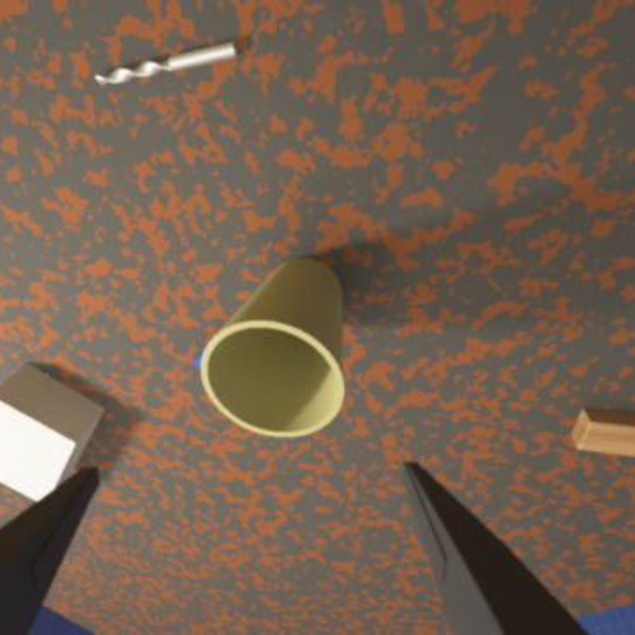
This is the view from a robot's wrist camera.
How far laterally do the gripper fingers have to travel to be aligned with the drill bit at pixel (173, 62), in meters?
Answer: 0.05 metres left.
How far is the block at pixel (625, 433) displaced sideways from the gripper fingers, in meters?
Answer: 0.22 metres right.
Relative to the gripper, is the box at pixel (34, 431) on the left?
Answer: Yes.
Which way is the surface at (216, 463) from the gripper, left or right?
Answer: Left.
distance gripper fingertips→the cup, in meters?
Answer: 0.13 metres.
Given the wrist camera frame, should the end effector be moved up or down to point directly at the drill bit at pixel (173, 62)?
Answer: Up.
